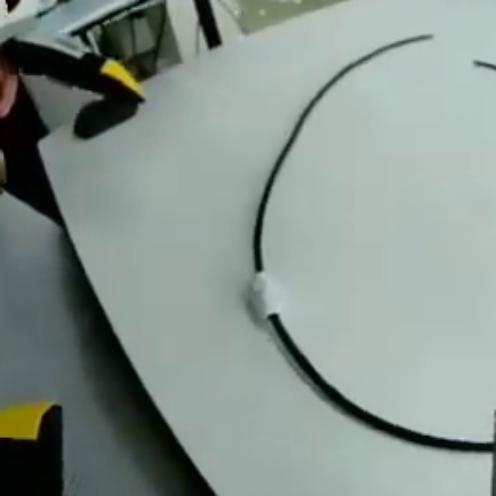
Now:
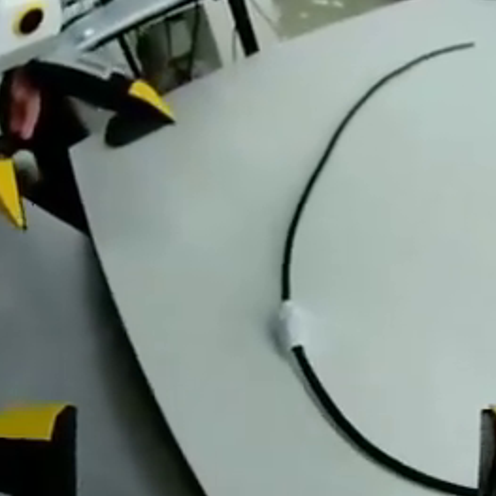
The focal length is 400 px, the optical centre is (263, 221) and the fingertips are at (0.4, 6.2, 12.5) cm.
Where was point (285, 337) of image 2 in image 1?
[261, 307]
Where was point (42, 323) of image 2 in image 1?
[22, 311]
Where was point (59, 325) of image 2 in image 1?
[37, 316]
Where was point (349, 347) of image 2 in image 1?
[322, 320]
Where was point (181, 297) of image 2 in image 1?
[158, 275]
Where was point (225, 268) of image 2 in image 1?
[199, 245]
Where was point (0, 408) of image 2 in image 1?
out of view
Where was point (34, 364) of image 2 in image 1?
[16, 355]
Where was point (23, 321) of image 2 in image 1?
[3, 313]
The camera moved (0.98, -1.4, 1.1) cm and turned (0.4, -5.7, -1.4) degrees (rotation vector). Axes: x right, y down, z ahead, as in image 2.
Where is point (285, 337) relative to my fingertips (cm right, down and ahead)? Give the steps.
In image 1: (261, 307)
Lens distortion: too large to triangulate
Estimated depth ~ 24.9 cm
Right of the camera ~ 1.4 cm
Down from the camera ~ 7.5 cm
From the fingertips = (right, down, depth) - fingertips = (1.4, 7.5, 24.9) - (0.4, 6.2, 12.5) = (1.0, 1.3, 12.4) cm
If I closed now, would that point be between the fingertips? no
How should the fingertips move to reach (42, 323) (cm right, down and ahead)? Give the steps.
In image 1: (22, 311)
Lens distortion: too large to triangulate
Estimated depth ~ 27.5 cm
Right of the camera ~ -17.5 cm
Down from the camera ~ 8.1 cm
From the fingertips = (right, down, depth) - fingertips = (-17.5, 8.1, 27.5) - (0.4, 6.2, 12.5) = (-17.9, 1.9, 15.0) cm
If I closed now, would that point be between the fingertips? no
